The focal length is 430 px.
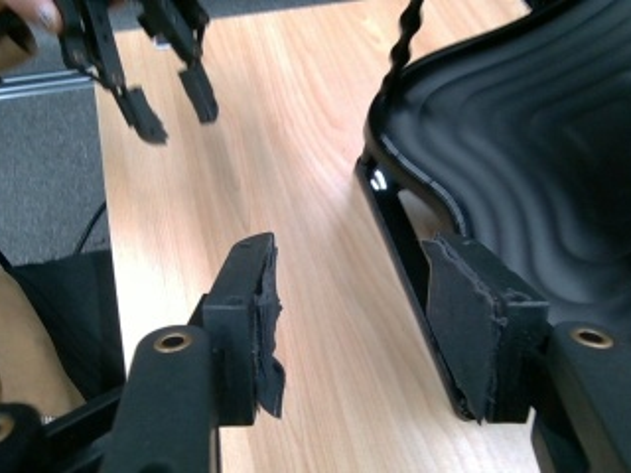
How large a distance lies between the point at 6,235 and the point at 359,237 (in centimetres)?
105.9

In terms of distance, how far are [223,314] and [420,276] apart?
34.0 centimetres

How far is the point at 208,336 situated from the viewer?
0.070 metres

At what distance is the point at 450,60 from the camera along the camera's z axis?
1.164ft

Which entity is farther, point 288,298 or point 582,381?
point 288,298

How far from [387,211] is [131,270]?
24.6 centimetres

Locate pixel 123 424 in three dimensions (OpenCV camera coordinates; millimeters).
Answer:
(-23, 23, 52)

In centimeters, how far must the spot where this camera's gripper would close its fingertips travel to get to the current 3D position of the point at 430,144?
26.0

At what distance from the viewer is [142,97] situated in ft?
0.908

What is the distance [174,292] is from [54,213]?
0.930 m

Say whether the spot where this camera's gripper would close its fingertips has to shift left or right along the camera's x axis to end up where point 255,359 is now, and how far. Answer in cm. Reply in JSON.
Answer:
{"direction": "left", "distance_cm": 2.0}

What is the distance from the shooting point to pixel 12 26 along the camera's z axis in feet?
1.057

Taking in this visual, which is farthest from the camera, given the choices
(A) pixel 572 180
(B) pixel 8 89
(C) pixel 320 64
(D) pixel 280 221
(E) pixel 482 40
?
(B) pixel 8 89

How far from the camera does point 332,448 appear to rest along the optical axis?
0.328 m

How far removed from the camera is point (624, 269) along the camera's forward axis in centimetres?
27.4

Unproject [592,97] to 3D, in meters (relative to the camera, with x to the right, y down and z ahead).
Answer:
(0.197, -0.099, 0.302)

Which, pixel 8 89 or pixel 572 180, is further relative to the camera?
pixel 8 89

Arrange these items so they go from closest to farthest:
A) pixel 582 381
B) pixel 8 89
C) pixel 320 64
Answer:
pixel 582 381
pixel 320 64
pixel 8 89

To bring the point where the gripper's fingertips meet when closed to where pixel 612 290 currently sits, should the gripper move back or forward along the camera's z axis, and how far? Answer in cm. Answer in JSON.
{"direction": "forward", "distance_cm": 16.1}

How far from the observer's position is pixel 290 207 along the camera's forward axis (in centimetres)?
42.8

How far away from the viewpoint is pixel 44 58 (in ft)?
4.478

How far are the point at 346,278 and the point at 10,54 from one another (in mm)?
331

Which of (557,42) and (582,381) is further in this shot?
(557,42)

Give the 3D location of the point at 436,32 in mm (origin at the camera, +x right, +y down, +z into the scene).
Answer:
(161, -271, 567)

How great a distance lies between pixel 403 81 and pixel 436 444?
29.4 centimetres

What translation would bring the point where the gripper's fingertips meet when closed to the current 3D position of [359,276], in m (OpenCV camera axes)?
(0.032, 0.031, 0.285)

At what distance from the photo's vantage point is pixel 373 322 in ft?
1.240
